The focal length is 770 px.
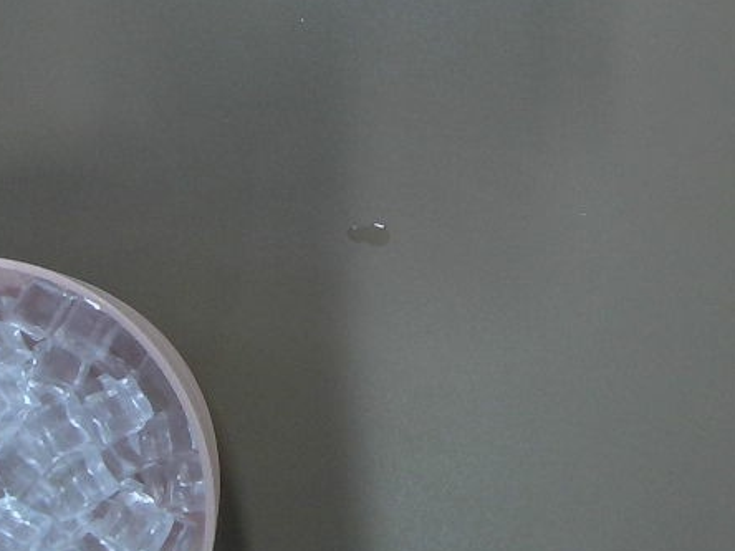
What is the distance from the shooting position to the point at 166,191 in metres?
0.399

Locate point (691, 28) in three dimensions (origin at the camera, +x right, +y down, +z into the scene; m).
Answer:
(0.162, -0.124, 0.375)

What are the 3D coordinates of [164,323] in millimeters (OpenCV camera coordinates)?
(-106, 25, 404)

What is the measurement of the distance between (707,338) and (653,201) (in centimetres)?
7.4

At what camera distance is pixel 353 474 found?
40.2 centimetres

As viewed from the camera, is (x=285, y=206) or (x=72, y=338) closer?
(x=72, y=338)

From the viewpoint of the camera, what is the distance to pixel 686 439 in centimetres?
38.9

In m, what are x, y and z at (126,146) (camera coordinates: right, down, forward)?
(-0.126, -0.068, 0.398)

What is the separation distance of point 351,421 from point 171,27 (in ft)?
0.738

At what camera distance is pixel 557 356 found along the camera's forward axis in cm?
39.1

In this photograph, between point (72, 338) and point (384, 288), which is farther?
point (384, 288)

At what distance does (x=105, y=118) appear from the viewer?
39.8 cm

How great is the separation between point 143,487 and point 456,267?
181 millimetres

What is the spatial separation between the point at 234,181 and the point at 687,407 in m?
0.258

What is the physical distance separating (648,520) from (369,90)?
0.853 feet

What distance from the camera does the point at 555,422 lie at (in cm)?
39.3

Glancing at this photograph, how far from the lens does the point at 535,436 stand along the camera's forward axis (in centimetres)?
39.4

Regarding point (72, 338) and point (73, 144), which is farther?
point (73, 144)

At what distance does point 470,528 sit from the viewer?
0.399 meters

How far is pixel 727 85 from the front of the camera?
0.376 meters

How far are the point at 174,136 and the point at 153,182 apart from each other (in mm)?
27
